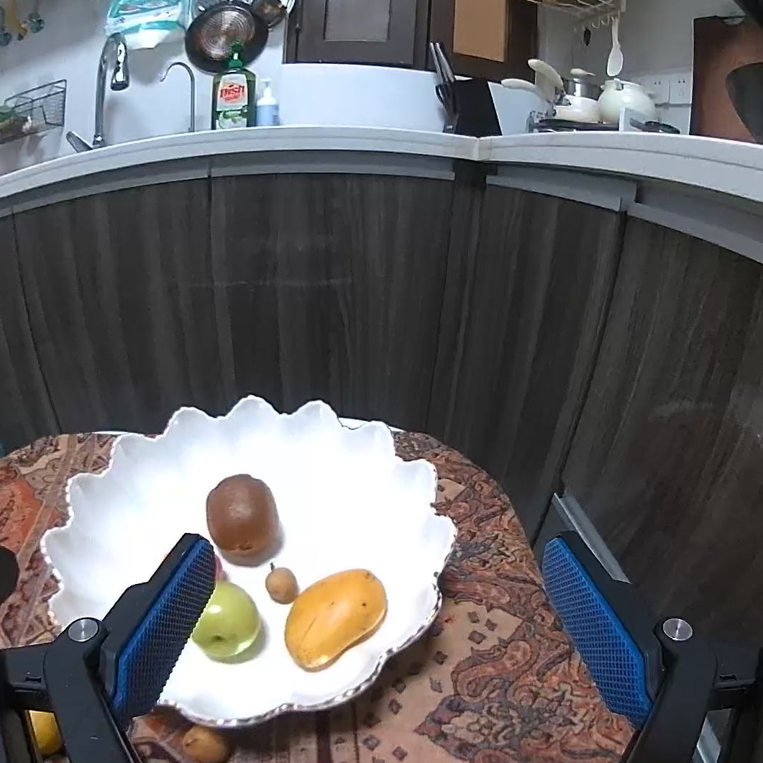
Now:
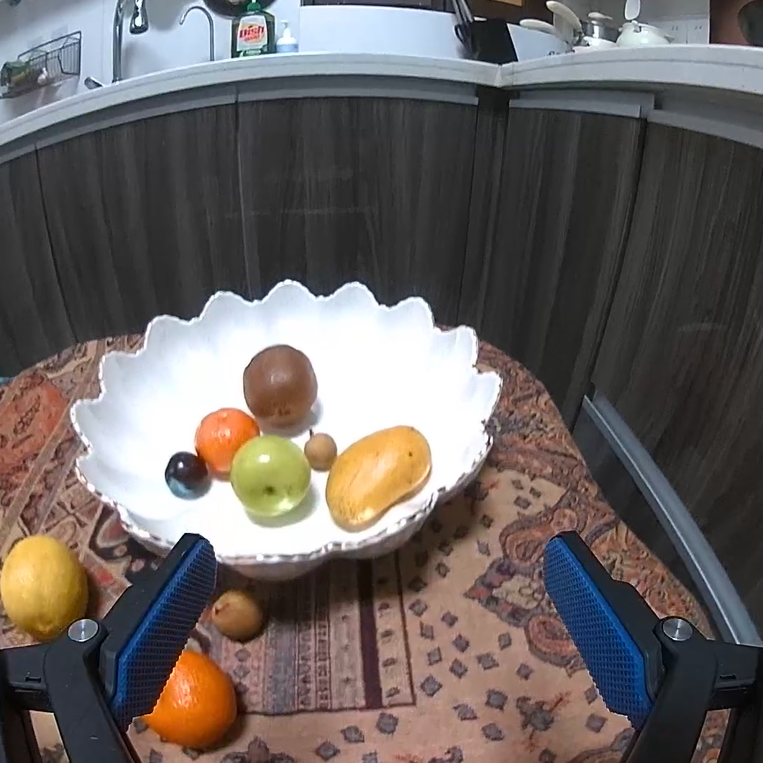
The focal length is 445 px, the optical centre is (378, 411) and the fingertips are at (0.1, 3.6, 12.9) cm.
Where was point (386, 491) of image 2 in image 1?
[340, 639]
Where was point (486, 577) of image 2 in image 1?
[436, 714]
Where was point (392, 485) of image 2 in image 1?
[345, 634]
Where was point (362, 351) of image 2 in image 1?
[326, 475]
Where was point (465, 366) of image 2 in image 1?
[423, 504]
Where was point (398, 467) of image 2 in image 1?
[352, 617]
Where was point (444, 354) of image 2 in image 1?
[403, 489]
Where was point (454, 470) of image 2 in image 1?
[406, 620]
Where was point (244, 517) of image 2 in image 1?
[203, 656]
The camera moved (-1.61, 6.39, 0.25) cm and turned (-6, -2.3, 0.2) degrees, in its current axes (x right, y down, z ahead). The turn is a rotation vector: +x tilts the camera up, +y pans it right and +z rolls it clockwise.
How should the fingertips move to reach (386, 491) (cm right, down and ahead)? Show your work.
In image 1: (340, 639)
Lens distortion: too large to triangulate
Estimated depth ≈ 24.8 cm
Right of the camera = (x - centre x) * depth / focal length = (386 - 378) * 24.8 / 445 = 0.4 cm
Down from the camera = (y - centre y) * depth / focal length = (491 - 411) * 24.8 / 445 = 4.5 cm
From the fingertips = (right, down, depth) - fingertips = (0.4, 4.5, 24.8) - (0.1, 3.6, 12.9) = (0.3, 0.9, 11.9) cm
Would closing now pinch that exact spot? no
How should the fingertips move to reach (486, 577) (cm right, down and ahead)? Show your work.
In image 1: (436, 714)
Lens distortion: too large to triangulate
Estimated depth ≈ 23.4 cm
Right of the camera ≈ 6.1 cm
Down from the camera ≈ 9.4 cm
From the fingertips = (right, down, depth) - fingertips = (6.1, 9.4, 23.4) - (0.1, 3.6, 12.9) = (6.0, 5.8, 10.5) cm
Would closing now pinch that exact spot? no
